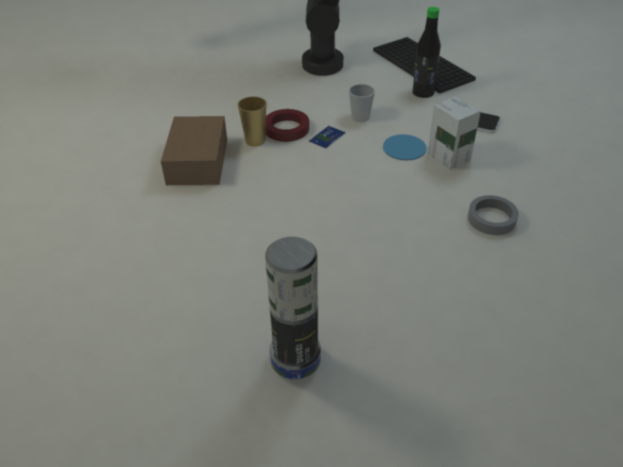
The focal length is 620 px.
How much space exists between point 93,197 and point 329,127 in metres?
0.589

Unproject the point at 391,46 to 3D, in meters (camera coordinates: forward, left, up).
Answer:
(1.855, -0.238, 0.558)

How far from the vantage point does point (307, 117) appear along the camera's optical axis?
155.8cm

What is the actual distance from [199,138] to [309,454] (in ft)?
2.558

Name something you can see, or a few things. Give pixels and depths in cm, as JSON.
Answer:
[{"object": "card", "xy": [327, 137], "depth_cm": 153.5}, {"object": "box", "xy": [195, 151], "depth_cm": 138.2}, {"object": "can", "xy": [292, 278], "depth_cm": 85.7}]

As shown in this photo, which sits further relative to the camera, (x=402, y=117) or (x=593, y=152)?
(x=402, y=117)

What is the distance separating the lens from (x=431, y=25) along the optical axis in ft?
5.071

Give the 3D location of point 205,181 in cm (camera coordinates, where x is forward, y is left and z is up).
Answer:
(139.5, 23.6, 11.6)

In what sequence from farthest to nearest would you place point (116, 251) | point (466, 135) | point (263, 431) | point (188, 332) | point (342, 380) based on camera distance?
point (466, 135)
point (116, 251)
point (188, 332)
point (342, 380)
point (263, 431)

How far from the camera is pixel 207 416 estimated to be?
3.190 ft

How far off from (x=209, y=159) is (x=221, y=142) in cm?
9.1

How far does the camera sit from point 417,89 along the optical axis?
1.659 metres

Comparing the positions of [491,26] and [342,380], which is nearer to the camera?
[342,380]

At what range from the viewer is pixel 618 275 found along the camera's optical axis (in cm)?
118.2

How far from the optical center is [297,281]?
86.2cm

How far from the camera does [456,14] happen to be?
2056 mm

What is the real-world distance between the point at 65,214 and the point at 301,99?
68.4 centimetres

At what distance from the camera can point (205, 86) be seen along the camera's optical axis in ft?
5.674
